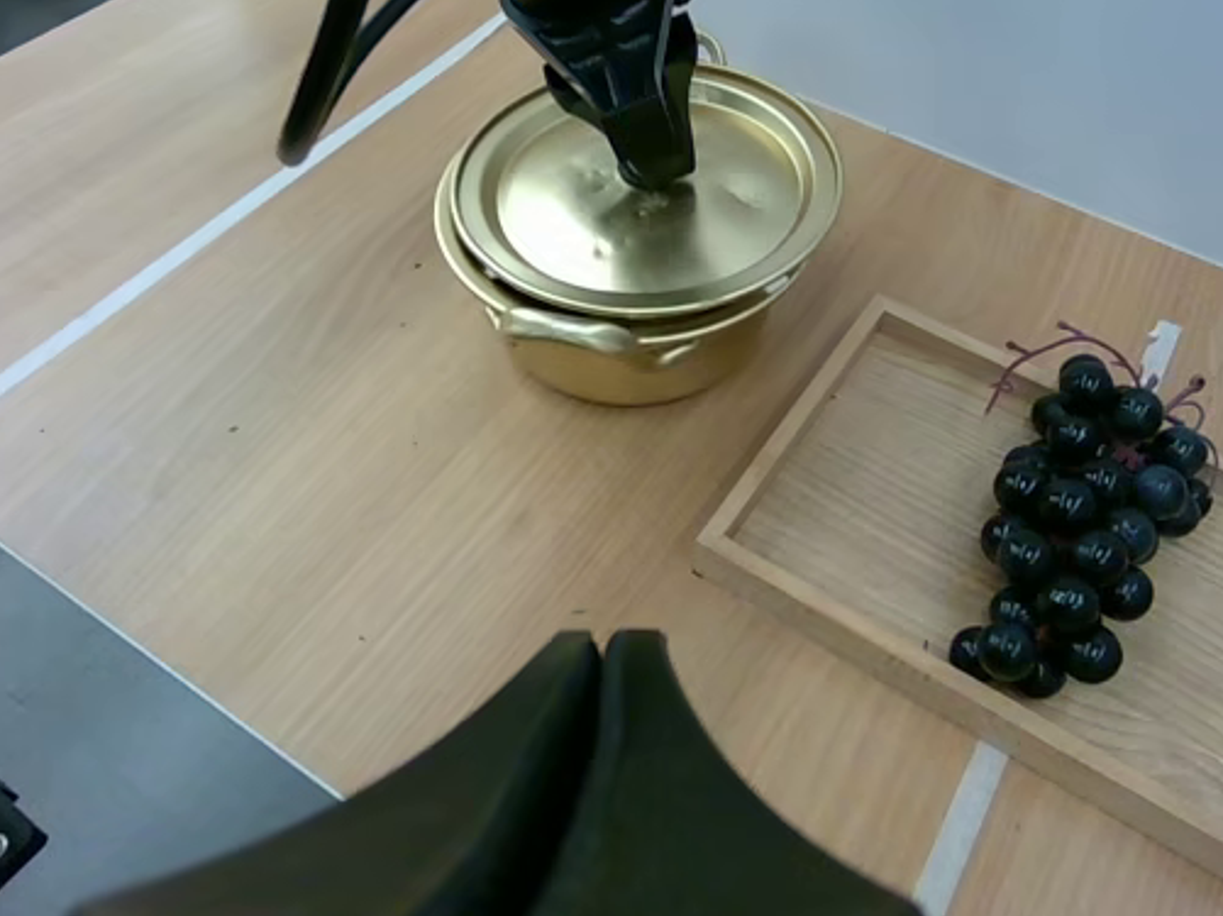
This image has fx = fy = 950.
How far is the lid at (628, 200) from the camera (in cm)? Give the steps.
True span ≈ 16.7 cm
Edges: (455, 227), (841, 168)
Span in pixels = √((841 − 455)² + (227 − 168)²) = 390 px
Distance = focal length × true span ÷ span in pixels = 950 × 16.7 ÷ 390 = 40.7 cm
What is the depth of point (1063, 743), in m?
0.325
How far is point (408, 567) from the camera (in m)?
0.379
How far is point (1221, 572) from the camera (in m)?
0.385
